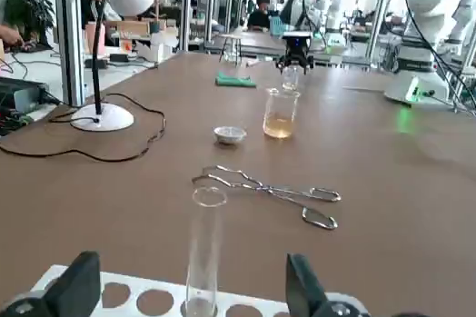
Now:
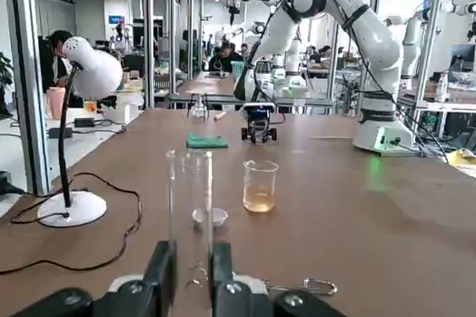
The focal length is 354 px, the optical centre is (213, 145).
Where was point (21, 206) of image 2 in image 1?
[57, 113]
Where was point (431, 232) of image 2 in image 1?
[446, 168]
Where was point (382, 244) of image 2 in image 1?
[394, 172]
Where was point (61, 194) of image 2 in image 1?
[93, 105]
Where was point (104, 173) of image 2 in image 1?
[134, 96]
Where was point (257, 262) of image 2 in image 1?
[268, 172]
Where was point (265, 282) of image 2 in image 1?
[273, 186]
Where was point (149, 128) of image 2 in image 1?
[181, 67]
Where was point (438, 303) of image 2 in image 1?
[437, 218]
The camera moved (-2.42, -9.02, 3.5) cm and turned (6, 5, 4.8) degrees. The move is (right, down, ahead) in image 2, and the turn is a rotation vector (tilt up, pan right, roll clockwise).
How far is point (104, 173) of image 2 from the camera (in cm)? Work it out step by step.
Match in image 1: (134, 96)
Lens distortion: small
Without the rotation = (134, 96) rotated by (-6, -5, -4.8) degrees = (99, 141)
Shift in y = 141 - 173 = -32 px
Pixels from centre = 141 - 145 = -4 px
Depth = (focal length × move down - pixels from centre × move ahead) / shift = (354 × (-9.02) - (-4) × 3.5) / (-32) = (-3193.08 - (-14)) / (-32) = -3179.08 / (-32) = 99.3 cm
